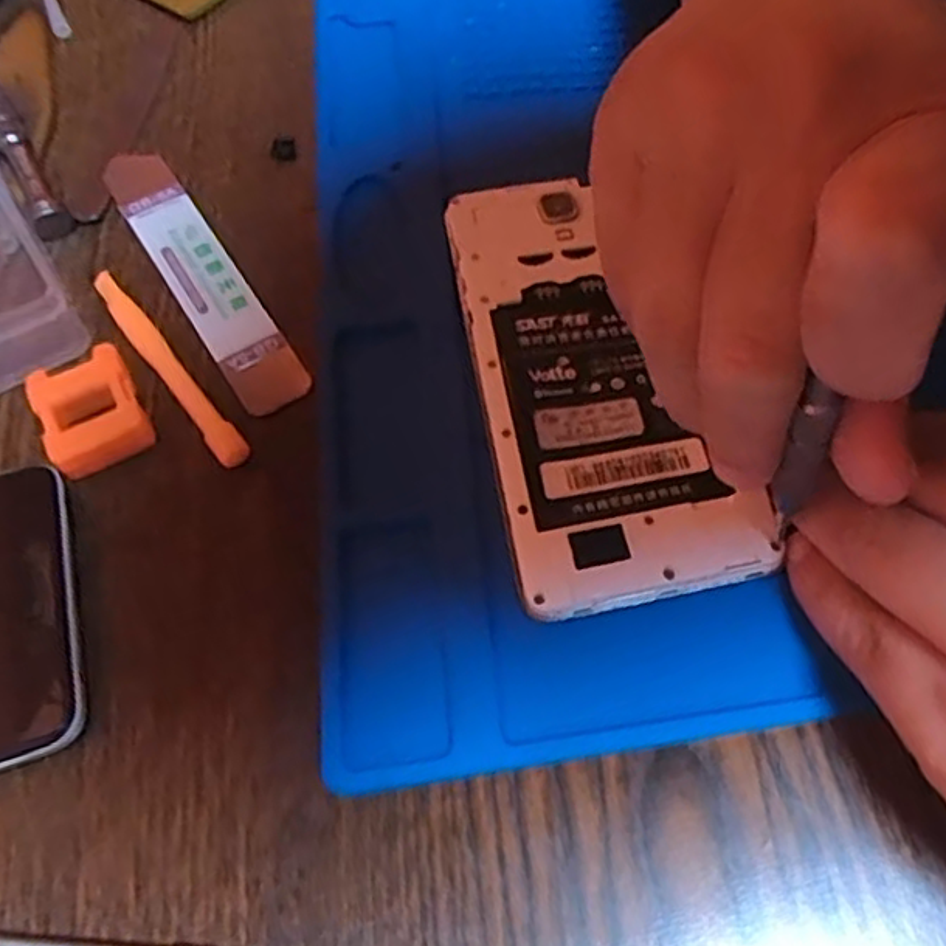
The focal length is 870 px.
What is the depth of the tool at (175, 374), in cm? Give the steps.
Edge pixels: (98, 273), (243, 466)
True size across the view ≈ 7.1 cm
Size in the image = √((243 − 98)² + (466 − 273)²) = 241 px
Depth = focal length × true size / size in the image = 870 × 7.1 / 241 = 25.6 cm
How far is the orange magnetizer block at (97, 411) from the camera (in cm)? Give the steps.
Edge pixels: (40, 370), (88, 477)
True size across the view ≈ 3.3 cm
Size in the image = √((88 − 40)² + (477 − 370)²) = 117 px
Depth = focal length × true size / size in the image = 870 × 3.3 / 117 = 24.5 cm
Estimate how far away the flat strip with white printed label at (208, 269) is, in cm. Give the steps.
Edge pixels: (123, 156), (286, 407)
True size across the view ≈ 9.5 cm
Size in the image = √((286 − 123)² + (407 − 156)²) = 299 px
Depth = focal length × true size / size in the image = 870 × 9.5 / 299 = 27.6 cm
